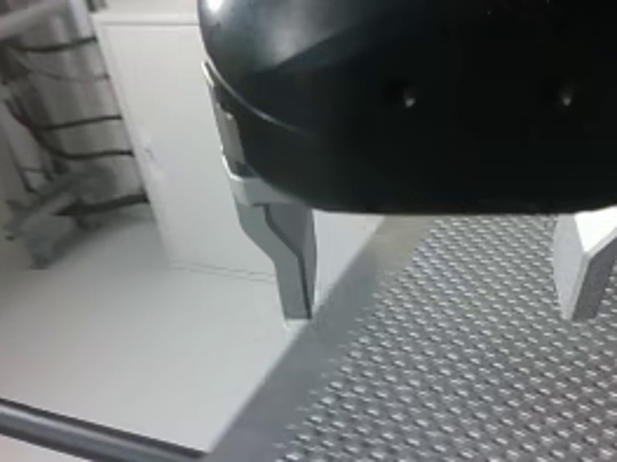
### Which is farther away in this picture, the surface at <78, 423> or the surface at <26, 313>? Tell me briefly.
Looks like the surface at <26, 313>.

### For the surface at <64, 85> and the surface at <186, 336>, how much farther from the camera is the first? Answer in a sentence.
Depth difference is 0.39 m.

### Which lies at a shorter distance from the camera: the surface at <102, 460> or the surface at <10, 127>? Answer in a sentence.
The surface at <102, 460> is closer.

### Distance of the surface at <308, 409> from the lens? Tell me briefly.
Looks like 0.56 m.

